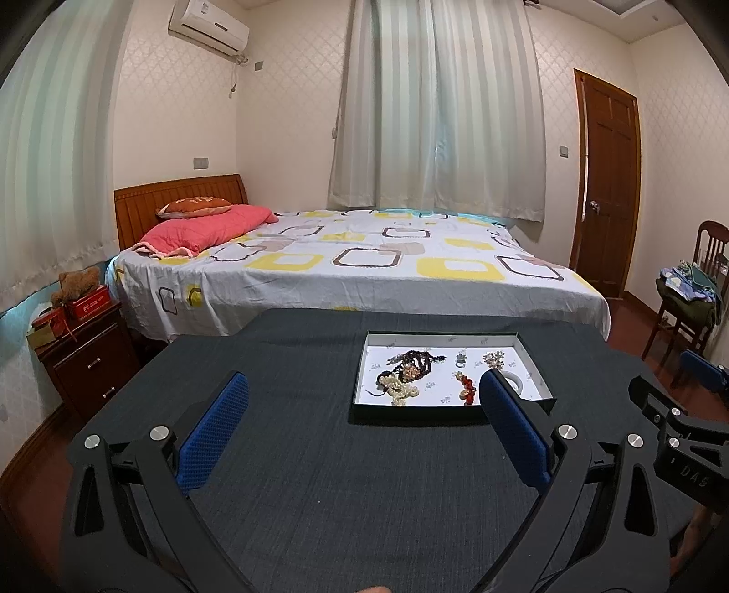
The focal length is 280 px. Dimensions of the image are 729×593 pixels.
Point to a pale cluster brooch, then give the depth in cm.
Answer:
(494, 359), 49.6 cm

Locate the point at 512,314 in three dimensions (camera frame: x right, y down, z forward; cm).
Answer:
(40.7, 5.4, 69.8)

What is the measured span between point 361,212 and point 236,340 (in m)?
1.59

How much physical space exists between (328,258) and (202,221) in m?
0.81

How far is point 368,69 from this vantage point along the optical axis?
5.265ft

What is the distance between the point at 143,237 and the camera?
1.10m

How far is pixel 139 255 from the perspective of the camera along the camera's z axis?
1.01 m

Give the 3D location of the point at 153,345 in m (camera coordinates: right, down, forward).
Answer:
(-1.030, 0.250, 1.066)

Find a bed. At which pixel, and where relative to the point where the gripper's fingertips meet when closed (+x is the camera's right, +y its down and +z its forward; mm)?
[346, 265], offset (-59, -125, 750)

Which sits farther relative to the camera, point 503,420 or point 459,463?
point 459,463

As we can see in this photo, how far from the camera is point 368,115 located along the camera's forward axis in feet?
5.76

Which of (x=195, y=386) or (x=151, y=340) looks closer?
(x=195, y=386)

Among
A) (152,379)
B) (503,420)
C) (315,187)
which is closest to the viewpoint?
(503,420)

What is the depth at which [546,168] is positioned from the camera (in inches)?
66.73

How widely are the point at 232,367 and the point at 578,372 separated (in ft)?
2.33

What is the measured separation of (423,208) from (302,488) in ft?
6.35

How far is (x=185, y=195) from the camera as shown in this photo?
1507 mm

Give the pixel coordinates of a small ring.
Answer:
(459,364)

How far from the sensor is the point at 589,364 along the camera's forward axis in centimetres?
46.5

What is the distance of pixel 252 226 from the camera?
1.54 m
